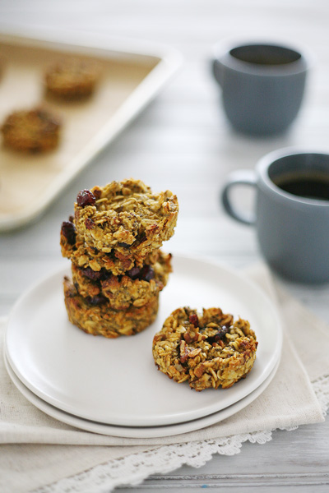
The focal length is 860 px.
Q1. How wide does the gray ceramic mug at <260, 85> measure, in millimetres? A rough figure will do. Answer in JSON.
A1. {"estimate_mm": 98}

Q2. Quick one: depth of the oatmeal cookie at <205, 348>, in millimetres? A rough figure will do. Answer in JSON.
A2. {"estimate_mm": 535}

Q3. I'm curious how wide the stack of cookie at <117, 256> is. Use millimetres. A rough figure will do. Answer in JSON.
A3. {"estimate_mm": 71}

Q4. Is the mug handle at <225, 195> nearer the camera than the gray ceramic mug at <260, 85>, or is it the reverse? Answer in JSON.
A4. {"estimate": "mug handle"}

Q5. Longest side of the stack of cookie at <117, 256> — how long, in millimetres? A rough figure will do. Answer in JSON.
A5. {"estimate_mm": 102}

